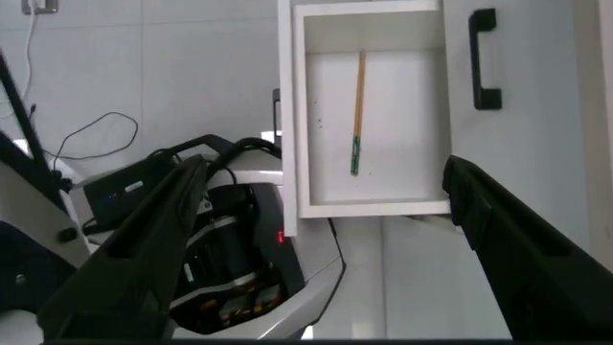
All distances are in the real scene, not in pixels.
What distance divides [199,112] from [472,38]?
84.7 cm

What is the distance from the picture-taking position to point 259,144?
774 mm

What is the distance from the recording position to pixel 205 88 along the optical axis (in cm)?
99.1

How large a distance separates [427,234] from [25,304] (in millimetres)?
500

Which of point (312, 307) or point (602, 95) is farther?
point (312, 307)

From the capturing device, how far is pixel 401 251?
26.59 inches

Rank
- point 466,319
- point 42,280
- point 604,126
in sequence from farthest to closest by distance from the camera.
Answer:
point 466,319 > point 42,280 > point 604,126

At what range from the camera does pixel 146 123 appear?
1.007 meters

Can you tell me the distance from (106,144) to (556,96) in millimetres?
1146

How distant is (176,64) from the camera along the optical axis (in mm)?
1001

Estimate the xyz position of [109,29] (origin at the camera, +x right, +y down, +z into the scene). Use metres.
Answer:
(-0.641, -0.483, 1.023)

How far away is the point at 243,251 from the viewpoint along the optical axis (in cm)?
77.7

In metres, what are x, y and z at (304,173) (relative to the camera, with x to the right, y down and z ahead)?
(0.001, -0.001, 0.461)

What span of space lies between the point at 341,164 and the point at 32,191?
1.507ft

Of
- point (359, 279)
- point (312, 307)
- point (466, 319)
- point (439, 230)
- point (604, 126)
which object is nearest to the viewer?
point (604, 126)

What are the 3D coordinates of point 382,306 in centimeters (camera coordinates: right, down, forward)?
(23.1, 38.4, 91.2)

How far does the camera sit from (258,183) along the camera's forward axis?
29.13 inches

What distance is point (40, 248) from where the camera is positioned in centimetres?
21.5

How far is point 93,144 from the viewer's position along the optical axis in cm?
102.0

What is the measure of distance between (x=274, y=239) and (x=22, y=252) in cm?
54.2

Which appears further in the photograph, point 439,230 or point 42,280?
point 439,230

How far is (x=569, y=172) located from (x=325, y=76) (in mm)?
448

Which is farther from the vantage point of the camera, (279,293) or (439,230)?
(279,293)
